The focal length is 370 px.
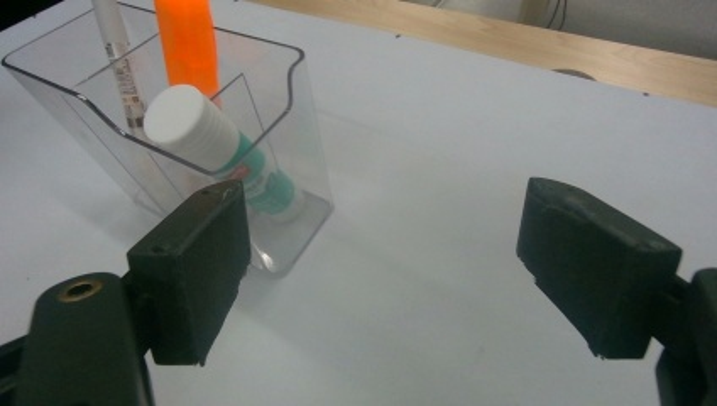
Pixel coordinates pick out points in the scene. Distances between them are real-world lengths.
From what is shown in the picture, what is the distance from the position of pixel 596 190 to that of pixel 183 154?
225 millimetres

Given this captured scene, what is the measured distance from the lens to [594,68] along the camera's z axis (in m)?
0.32

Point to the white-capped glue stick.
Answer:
(222, 142)

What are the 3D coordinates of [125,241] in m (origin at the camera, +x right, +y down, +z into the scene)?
(-0.140, 0.023, 0.220)

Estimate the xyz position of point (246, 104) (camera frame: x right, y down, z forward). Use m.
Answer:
(-0.055, -0.049, 0.181)

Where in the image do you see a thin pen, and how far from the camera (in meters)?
[115,58], 0.191 meters

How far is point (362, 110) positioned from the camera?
279mm

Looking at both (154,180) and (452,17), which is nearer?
(154,180)

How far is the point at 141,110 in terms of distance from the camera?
0.20 meters

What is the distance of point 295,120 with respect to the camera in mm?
154

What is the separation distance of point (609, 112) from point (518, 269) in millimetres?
153

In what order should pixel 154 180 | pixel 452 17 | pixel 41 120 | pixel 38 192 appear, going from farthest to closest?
pixel 452 17 > pixel 41 120 > pixel 38 192 > pixel 154 180

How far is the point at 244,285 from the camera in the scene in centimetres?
19.7

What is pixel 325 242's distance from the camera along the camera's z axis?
8.26 inches

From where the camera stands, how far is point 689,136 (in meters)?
0.24

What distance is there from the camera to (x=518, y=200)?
21.9 centimetres

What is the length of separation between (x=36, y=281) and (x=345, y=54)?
0.899 ft

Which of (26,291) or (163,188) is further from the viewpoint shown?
(26,291)
